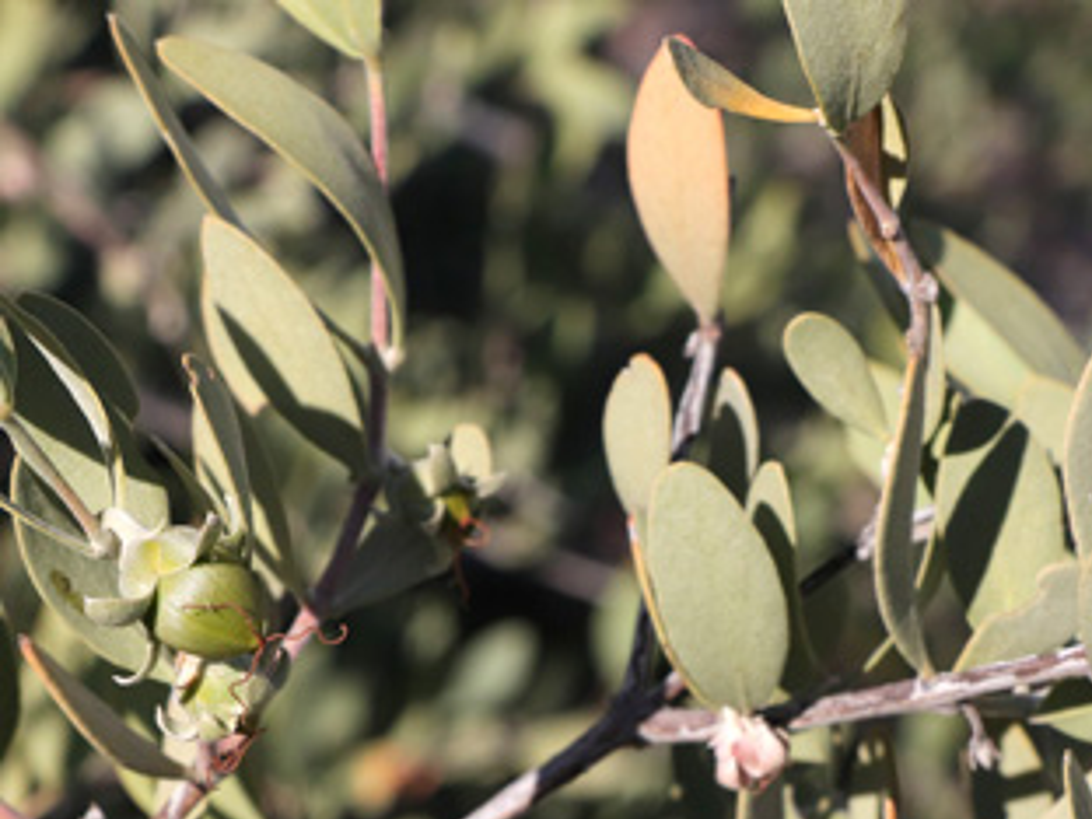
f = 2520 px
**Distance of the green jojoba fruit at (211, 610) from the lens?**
23.4 cm

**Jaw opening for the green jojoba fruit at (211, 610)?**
1.0 cm

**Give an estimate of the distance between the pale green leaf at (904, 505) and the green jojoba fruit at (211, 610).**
6.7 cm

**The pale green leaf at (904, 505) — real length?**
3.4 cm

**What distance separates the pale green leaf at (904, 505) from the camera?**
24.6 cm

